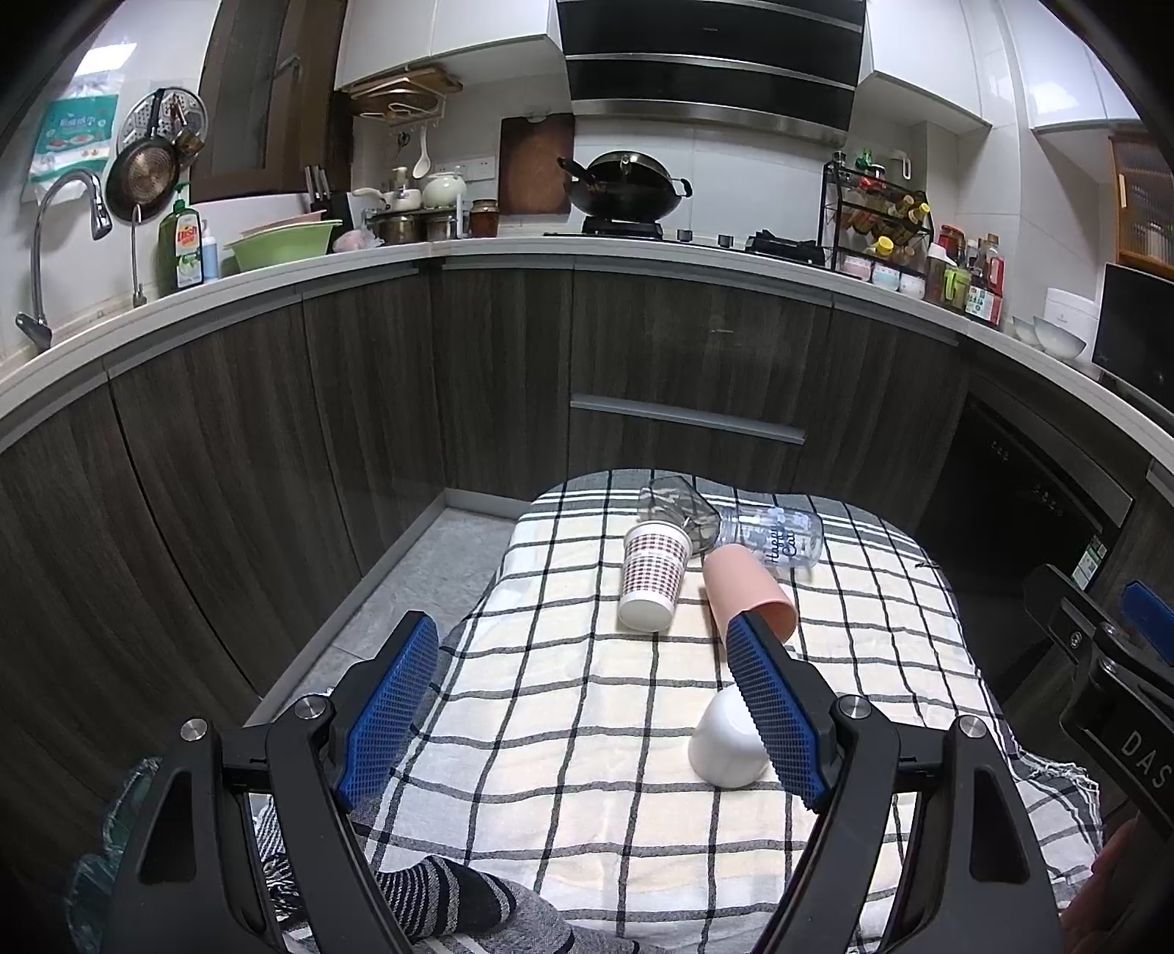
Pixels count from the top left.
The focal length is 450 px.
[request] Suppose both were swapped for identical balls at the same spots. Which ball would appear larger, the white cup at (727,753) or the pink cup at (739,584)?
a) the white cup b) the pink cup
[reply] a)
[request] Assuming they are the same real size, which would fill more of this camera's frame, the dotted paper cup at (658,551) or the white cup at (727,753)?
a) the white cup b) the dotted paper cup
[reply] a)
